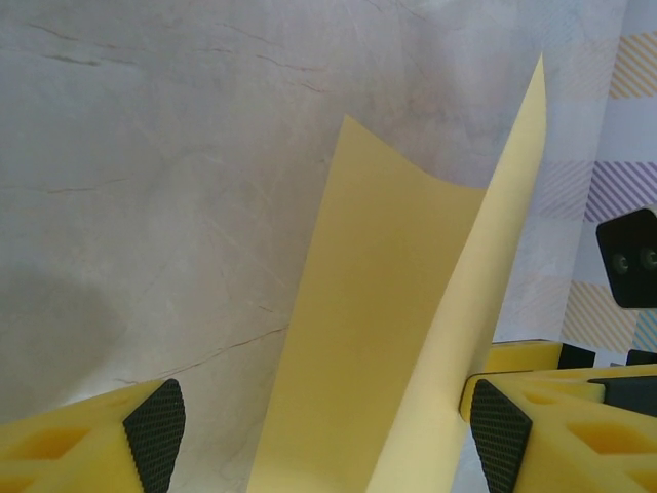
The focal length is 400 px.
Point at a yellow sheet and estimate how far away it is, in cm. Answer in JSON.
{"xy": [393, 226], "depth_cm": 17.5}
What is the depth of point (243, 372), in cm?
13.4
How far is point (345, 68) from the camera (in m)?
0.145
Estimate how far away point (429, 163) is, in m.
0.202
